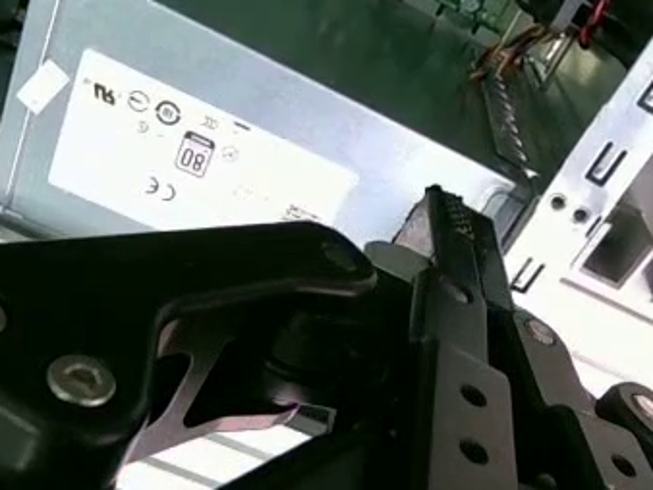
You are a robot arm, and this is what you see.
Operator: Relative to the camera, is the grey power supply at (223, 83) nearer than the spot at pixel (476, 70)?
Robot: Yep
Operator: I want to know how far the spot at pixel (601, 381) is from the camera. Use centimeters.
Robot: It's about 43 centimeters away.
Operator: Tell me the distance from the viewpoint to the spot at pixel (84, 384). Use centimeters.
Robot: Roughly 7 centimeters.
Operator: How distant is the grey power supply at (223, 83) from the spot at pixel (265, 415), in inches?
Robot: Roughly 5 inches.
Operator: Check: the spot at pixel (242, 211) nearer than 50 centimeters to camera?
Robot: Yep
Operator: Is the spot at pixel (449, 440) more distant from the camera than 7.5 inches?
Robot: Nope
